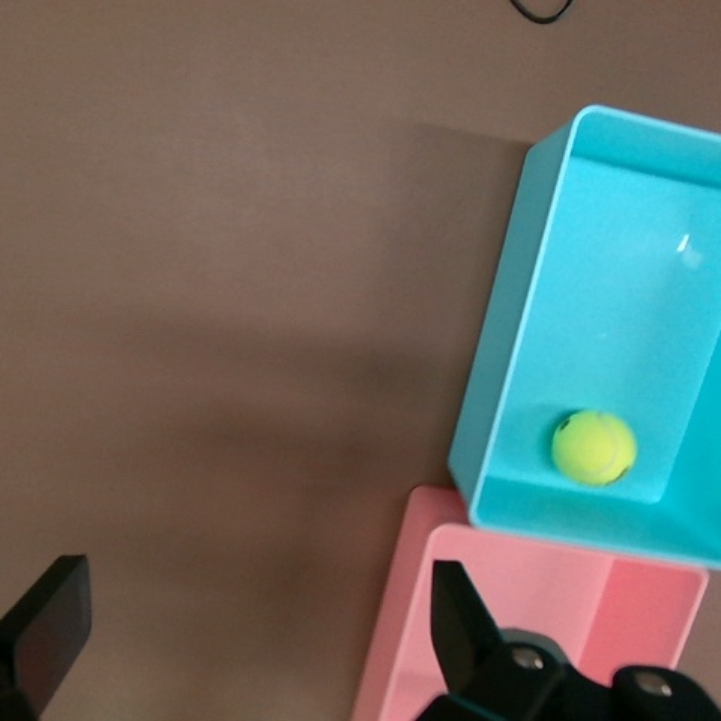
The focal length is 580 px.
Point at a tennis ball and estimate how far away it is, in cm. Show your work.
Location: (595, 446)
Endpoints: (588, 484), (600, 411)
Span in the image = √((600 - 588)² + (484 - 411)²) = 74 px
Actual span ≈ 6.5 cm
Distance = focal length · actual span / span in the image = 580 · 6.5 / 74 = 50.9 cm
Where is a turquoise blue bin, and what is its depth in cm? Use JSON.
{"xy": [636, 307], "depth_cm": 53.5}
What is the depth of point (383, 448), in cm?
55.2
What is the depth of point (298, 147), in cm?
49.5
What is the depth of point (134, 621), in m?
0.57
